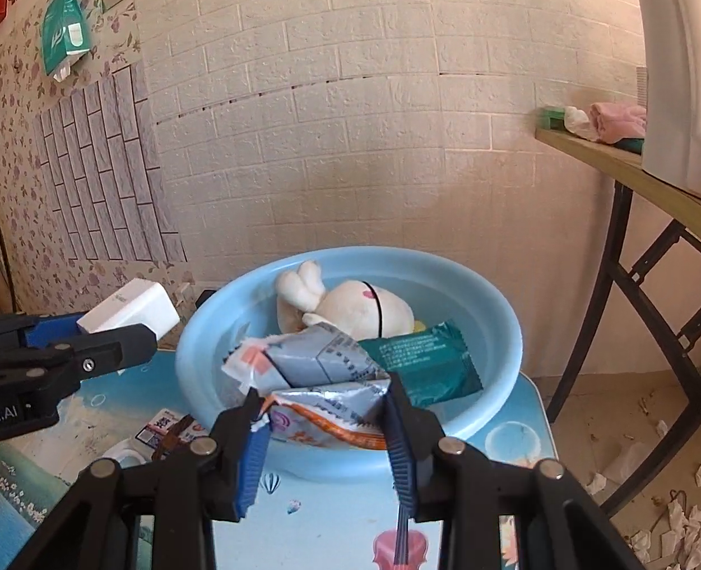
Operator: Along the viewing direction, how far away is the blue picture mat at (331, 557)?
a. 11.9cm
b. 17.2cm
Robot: b
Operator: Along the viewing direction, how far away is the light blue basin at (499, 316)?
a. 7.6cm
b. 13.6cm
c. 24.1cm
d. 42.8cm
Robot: c
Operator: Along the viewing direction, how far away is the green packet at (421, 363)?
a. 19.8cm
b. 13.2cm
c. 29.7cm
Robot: a
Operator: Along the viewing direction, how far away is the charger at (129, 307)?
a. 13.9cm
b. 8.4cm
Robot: a
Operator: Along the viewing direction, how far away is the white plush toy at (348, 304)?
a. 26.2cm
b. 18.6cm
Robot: a
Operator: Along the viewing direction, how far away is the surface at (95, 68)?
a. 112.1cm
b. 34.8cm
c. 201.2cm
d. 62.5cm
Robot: d
